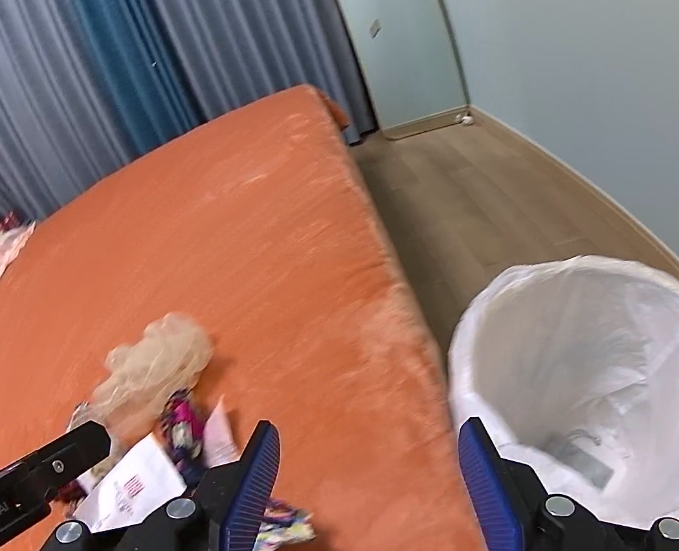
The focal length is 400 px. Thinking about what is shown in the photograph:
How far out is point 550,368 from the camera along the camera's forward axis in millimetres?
384

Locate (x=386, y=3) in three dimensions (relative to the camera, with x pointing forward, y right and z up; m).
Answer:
(1.659, 0.198, 1.370)

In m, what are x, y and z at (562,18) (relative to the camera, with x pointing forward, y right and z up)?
(0.909, 0.652, 0.828)

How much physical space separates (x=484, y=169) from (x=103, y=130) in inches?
74.03

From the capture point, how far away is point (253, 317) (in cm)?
44.6

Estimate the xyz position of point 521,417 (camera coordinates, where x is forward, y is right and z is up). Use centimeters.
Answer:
(40.1, 20.6, -15.7)

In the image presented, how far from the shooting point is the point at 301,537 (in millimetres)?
215

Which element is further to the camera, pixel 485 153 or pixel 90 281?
pixel 485 153

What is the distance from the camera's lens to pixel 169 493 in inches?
10.18

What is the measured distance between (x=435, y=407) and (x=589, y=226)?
1099 millimetres

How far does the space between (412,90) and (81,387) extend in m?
1.983

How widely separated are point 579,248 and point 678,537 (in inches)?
46.82

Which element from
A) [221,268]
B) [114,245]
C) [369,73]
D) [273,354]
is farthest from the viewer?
[369,73]

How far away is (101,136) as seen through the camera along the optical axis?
70.81 inches

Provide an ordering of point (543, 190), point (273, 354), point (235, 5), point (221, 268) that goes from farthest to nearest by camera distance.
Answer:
point (235, 5)
point (543, 190)
point (221, 268)
point (273, 354)

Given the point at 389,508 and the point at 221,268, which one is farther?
the point at 221,268

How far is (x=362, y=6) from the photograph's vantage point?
5.441ft

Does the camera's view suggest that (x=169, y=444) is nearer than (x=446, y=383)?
Yes

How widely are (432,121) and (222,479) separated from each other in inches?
84.58

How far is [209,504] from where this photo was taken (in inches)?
3.20

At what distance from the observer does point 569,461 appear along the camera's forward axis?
40.4 cm

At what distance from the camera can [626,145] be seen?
0.893 meters

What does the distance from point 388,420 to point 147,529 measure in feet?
0.833
